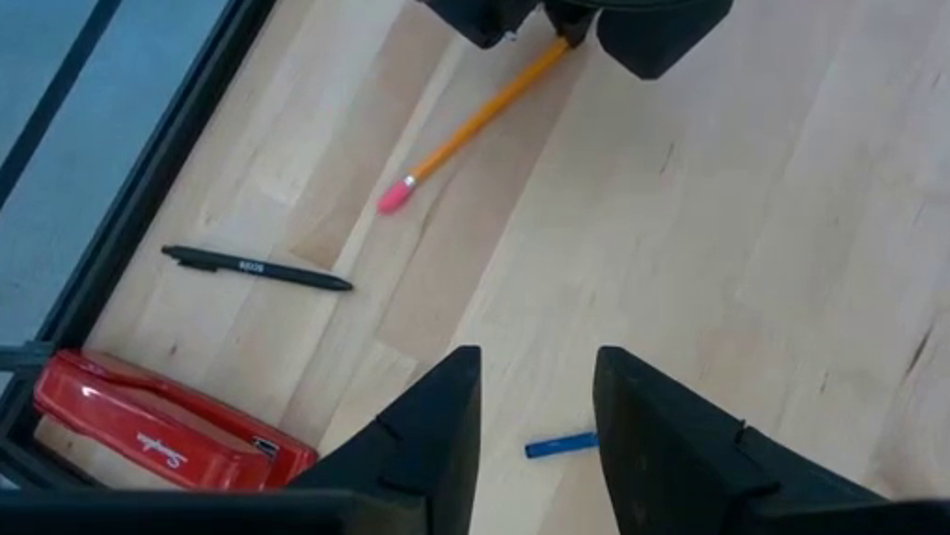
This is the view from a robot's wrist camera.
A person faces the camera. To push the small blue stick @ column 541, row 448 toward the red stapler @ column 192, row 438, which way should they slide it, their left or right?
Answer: right
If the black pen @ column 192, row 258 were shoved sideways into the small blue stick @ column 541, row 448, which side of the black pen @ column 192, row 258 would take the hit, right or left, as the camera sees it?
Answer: right
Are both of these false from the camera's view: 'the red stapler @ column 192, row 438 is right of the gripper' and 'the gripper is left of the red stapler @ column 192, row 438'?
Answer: yes
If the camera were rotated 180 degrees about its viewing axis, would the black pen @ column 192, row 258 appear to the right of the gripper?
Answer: yes
